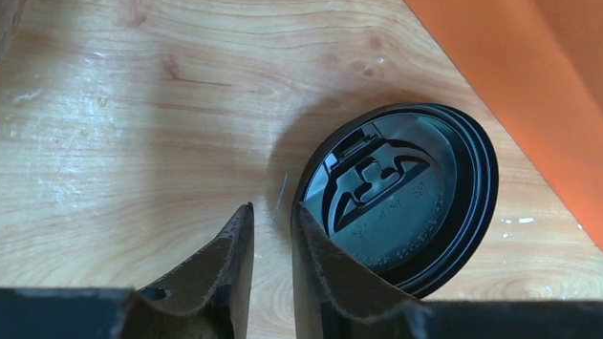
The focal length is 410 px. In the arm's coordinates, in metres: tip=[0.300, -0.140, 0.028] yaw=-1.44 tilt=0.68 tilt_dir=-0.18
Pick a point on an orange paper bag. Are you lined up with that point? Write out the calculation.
Orange paper bag: pixel (544, 8)
Where the gripper would land if it went straight down: (261, 198)
Gap right in the image ~ 0.062 m
Gap up in the image ~ 0.070 m
Image right, in the arm's axes = (cos(yaw), sin(yaw)) = (cos(-1.44), sin(-1.44)) = (0.130, -0.991)
Image up, in the arm's axes = (-sin(yaw), cos(yaw)) = (0.991, 0.130)
Move = gap right * image right + gap up * image up = 0.062 * (0.130, -0.991) + 0.070 * (0.991, 0.130) = (0.077, -0.052) m
New position = tip + move = (0.300, -0.140) + (0.077, -0.052) = (0.377, -0.192) m
Length of the move = sqrt(0.077**2 + (-0.052)**2) = 0.093 m
Lined up (within 0.02 m)? 0.093 >= 0.02, so no
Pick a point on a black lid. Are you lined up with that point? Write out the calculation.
Black lid: pixel (397, 187)
Where the gripper would land if it went straight down: (261, 198)
Gap right in the image ~ 0.058 m
Gap up in the image ~ 0.002 m
Image right, in the arm's axes = (cos(yaw), sin(yaw)) = (cos(-1.44), sin(-1.44)) = (0.130, -0.991)
Image up, in the arm's axes = (-sin(yaw), cos(yaw)) = (0.991, 0.130)
Move = gap right * image right + gap up * image up = 0.058 * (0.130, -0.991) + 0.002 * (0.991, 0.130) = (0.010, -0.057) m
New position = tip + move = (0.300, -0.140) + (0.010, -0.057) = (0.310, -0.197) m
Length of the move = sqrt(0.010**2 + (-0.057)**2) = 0.058 m
Lined up (within 0.02 m)? 0.058 >= 0.02, so no
